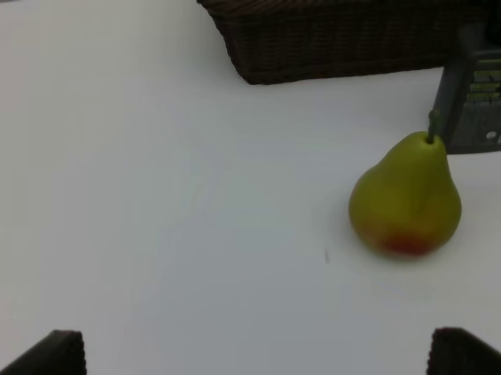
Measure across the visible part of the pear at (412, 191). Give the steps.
Real span ≈ 6.4 cm
Edge pixels: (383, 159), (451, 234)
Span in the image = sqrt((451 - 383)^2 + (234 - 159)^2) = 101 px
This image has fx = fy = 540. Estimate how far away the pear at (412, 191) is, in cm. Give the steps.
Distance = focal length * real span / span in the image = 540 * 6.4 / 101 = 34.2 cm
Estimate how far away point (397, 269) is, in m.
0.36
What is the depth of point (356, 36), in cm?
46.1
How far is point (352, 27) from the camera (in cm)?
45.1
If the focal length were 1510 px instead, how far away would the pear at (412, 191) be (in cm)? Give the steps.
Distance = focal length * real span / span in the image = 1510 * 6.4 / 101 = 95.7 cm
